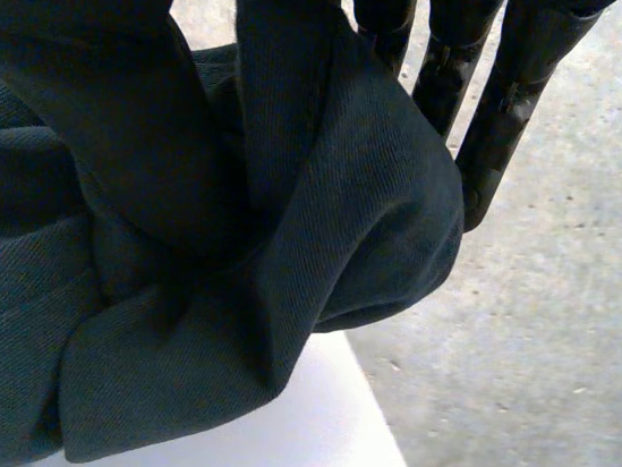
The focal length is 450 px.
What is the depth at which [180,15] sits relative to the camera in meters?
0.435

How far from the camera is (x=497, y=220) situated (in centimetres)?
52.6

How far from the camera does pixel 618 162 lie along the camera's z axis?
0.529m

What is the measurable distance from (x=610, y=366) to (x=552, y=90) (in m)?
0.381

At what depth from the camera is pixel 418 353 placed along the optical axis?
0.553 metres

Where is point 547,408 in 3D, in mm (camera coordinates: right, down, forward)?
(323, 239, 599)

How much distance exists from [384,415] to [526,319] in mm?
218

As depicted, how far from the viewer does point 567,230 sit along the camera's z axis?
54.1 centimetres

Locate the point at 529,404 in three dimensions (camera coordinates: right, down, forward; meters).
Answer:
(0.295, 0.230, 0.593)

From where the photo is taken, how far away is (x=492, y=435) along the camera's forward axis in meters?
0.597

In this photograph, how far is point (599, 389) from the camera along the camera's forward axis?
1.976ft

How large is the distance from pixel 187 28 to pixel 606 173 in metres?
0.503

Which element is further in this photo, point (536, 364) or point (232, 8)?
point (536, 364)

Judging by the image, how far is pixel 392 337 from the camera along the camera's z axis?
543 mm

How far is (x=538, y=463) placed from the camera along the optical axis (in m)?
0.620

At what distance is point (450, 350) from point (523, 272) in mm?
133

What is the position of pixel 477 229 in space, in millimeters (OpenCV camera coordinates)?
(197, -5, 526)

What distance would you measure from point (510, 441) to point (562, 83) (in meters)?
0.468

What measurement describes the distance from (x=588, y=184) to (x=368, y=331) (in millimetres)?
319

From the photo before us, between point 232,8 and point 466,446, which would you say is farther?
point 466,446
